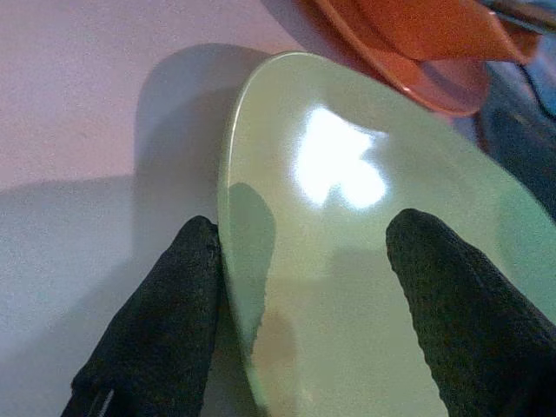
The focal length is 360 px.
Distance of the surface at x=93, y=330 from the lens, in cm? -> about 8.4 centimeters
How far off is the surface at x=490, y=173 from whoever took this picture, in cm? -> about 21.8 centimeters
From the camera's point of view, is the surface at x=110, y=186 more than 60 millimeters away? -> yes
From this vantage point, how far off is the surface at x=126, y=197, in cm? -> about 10.0 centimeters
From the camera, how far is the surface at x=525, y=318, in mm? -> about 62 millimeters
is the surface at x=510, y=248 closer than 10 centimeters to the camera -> no
